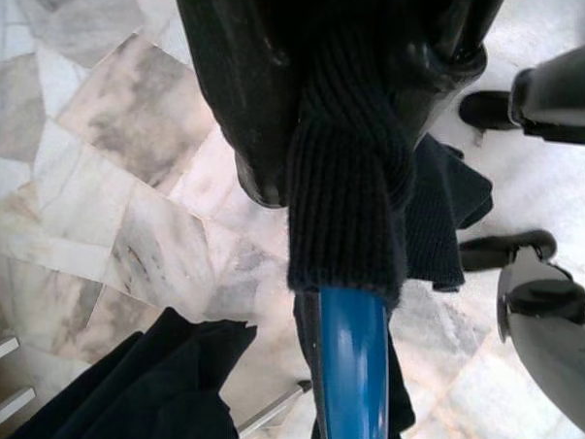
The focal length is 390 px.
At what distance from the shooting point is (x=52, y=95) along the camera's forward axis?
3.319ft

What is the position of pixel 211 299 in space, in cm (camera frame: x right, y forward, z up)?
(-21.5, 102.7, -21.2)

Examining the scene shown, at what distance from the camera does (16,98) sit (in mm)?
1044

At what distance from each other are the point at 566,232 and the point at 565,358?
0.539 metres

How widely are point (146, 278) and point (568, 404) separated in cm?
99.6

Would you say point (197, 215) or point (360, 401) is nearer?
point (360, 401)

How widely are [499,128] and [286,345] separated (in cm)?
69.0

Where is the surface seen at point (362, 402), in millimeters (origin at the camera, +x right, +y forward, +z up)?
(12, 64, -31)

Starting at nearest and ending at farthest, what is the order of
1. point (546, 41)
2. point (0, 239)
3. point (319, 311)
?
point (319, 311)
point (546, 41)
point (0, 239)

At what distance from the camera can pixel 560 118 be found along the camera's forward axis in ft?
1.172

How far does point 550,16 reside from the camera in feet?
2.219

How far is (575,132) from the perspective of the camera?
0.369 meters

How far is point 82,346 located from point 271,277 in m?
0.692

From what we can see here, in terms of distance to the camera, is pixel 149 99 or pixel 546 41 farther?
pixel 149 99

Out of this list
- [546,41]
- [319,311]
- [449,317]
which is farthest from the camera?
[449,317]

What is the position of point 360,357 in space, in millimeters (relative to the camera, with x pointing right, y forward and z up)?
(11, 61, -22)

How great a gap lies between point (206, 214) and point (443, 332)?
622mm

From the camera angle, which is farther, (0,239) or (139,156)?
(0,239)

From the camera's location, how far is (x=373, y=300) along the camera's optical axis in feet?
0.193

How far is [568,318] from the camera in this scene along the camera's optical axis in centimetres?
35.2

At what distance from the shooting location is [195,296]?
3.408 feet

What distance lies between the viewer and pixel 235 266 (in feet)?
3.221

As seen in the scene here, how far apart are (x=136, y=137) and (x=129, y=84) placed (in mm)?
125
